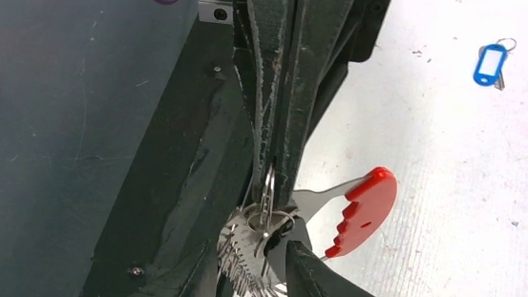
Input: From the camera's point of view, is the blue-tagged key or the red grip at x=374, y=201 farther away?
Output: Of the red grip at x=374, y=201 and the blue-tagged key, the one with the larger depth is the blue-tagged key.
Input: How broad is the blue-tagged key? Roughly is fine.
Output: To grasp the blue-tagged key, the gripper must open about 0.02 m.
